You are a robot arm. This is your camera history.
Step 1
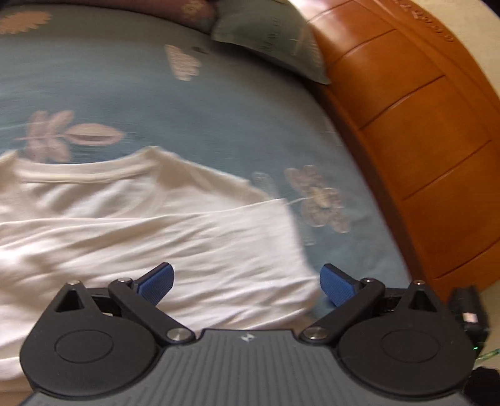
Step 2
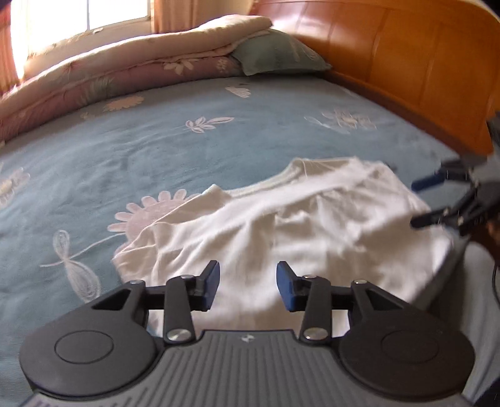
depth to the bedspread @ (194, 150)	42.8 cm
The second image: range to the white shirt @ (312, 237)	26.8 cm
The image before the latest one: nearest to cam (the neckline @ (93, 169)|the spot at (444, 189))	the neckline @ (93, 169)
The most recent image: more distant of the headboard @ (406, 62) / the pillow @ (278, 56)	the pillow
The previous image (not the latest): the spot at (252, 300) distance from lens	21.1 cm
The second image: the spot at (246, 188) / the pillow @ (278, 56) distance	78.3 cm
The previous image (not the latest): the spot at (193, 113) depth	30.9 cm
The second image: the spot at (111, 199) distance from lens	32.0 cm
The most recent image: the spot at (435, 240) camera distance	27.4 cm
